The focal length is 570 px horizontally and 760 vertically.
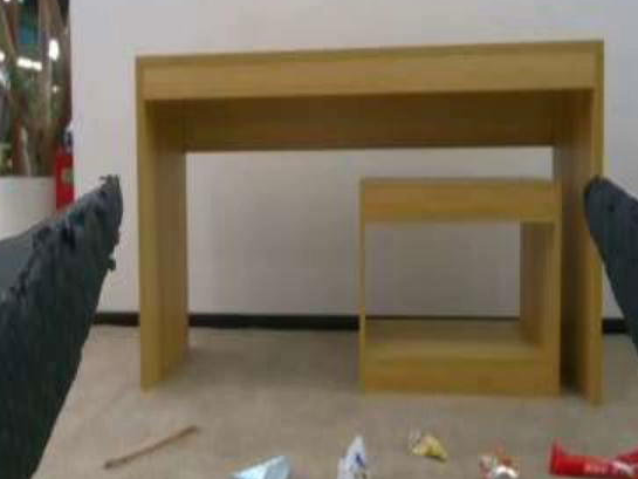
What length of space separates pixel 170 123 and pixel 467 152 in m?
1.090

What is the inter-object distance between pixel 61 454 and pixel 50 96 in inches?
65.16

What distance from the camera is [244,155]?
2212mm

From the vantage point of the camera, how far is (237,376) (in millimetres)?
1763

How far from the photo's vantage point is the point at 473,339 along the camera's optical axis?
69.02 inches

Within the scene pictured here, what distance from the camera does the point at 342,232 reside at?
219.5 centimetres

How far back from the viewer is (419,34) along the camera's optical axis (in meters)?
2.091

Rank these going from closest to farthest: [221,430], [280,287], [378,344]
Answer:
[221,430] < [378,344] < [280,287]

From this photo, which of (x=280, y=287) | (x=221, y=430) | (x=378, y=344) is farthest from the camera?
(x=280, y=287)

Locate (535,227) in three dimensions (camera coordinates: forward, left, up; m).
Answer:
(1.729, -0.658, 0.028)

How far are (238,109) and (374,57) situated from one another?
53.2cm

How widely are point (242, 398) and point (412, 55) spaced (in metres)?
0.860

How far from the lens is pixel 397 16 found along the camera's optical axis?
210.3 cm

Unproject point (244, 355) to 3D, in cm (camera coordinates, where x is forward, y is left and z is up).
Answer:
(194.4, 25.7, -29.4)

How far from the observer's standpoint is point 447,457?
129.2cm

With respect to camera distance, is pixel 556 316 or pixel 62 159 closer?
pixel 556 316

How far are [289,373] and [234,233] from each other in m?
0.596

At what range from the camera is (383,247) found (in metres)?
2.172

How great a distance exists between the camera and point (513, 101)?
1759 millimetres

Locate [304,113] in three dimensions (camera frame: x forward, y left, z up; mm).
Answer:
(1844, 47, 312)

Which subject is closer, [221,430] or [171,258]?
[221,430]

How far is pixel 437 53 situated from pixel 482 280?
0.835m

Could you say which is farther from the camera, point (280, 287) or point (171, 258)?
point (280, 287)
